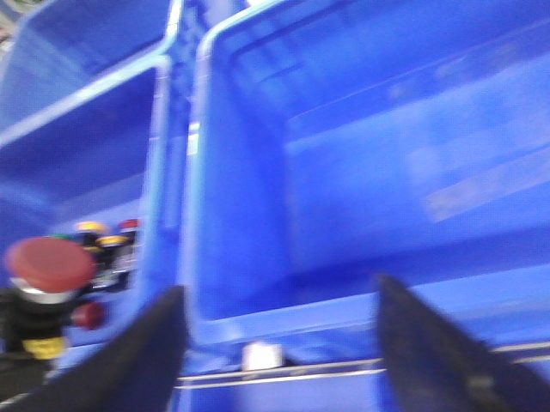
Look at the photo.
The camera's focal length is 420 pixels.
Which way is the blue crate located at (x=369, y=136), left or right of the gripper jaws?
Right
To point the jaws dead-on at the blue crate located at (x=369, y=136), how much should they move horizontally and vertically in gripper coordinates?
Right: 4.3in, down: 1.3in
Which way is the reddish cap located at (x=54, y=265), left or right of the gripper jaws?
Left
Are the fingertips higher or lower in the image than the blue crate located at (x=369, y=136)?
Lower
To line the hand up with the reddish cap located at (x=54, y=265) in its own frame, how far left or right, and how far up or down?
Left: 4.2in, down: 1.3in
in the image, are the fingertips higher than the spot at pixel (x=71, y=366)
Yes
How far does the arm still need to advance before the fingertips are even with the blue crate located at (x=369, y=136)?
14.5in
